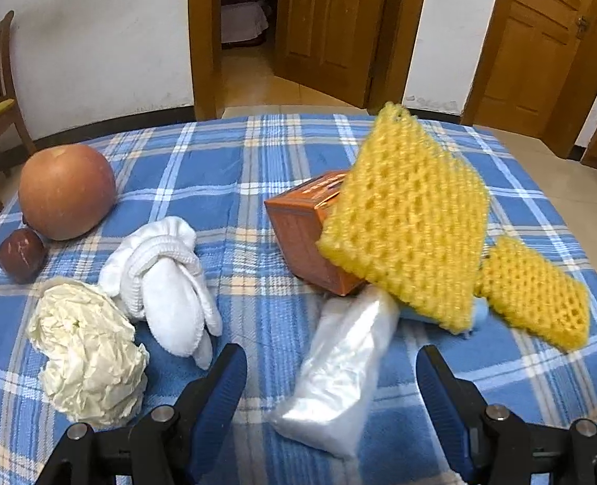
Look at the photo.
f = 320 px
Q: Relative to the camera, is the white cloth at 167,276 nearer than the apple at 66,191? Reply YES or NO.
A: YES.
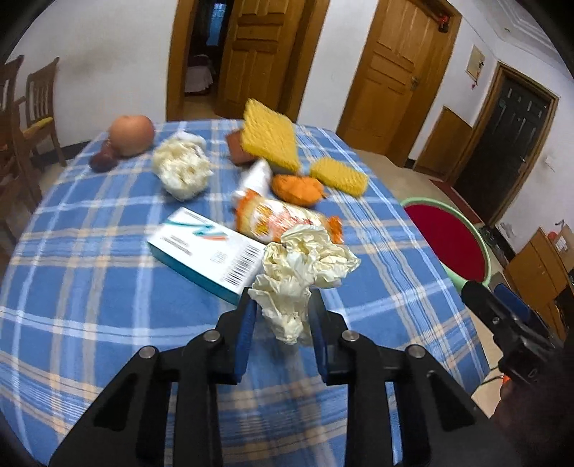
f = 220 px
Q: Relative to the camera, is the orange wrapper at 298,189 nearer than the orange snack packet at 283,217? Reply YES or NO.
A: NO.
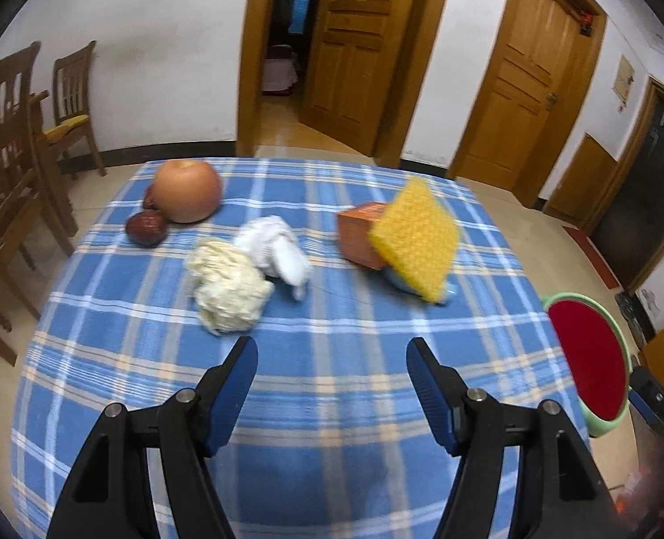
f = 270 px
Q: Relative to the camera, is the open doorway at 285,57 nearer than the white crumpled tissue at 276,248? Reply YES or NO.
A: NO.
